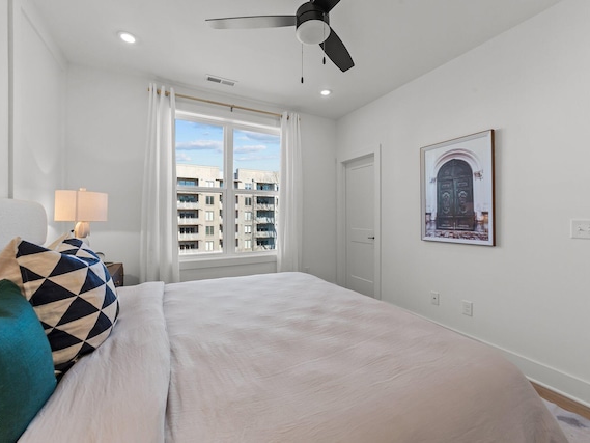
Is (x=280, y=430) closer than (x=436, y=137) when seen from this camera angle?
Yes

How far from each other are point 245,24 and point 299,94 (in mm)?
1713

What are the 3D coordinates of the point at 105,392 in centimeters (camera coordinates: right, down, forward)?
(-48, 44, 70)

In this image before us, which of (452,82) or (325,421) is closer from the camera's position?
(325,421)

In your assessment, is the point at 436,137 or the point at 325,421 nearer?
the point at 325,421

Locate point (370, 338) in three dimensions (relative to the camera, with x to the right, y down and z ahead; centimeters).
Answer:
(32, 50, 118)

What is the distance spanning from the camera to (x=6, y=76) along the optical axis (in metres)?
1.69

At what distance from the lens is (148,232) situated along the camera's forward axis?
2.90 m

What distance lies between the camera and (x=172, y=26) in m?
2.18

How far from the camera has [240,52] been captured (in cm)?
251

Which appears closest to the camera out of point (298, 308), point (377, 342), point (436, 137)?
point (377, 342)

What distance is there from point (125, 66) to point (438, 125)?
124 inches

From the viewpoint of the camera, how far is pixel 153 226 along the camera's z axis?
2907 millimetres

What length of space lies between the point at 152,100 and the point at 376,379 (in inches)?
128

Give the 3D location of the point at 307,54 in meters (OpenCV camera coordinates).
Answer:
(0.11, -1.53, 2.54)

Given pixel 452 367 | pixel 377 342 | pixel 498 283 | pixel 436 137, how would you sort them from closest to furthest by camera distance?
pixel 452 367, pixel 377 342, pixel 498 283, pixel 436 137

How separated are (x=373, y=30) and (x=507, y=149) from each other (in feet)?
4.67

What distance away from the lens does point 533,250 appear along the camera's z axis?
2068 mm

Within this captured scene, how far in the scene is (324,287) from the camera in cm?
195

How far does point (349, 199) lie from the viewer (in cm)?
404

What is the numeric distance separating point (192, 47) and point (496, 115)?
2.65 meters

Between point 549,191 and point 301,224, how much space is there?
8.16 feet

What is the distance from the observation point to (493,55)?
7.54 ft
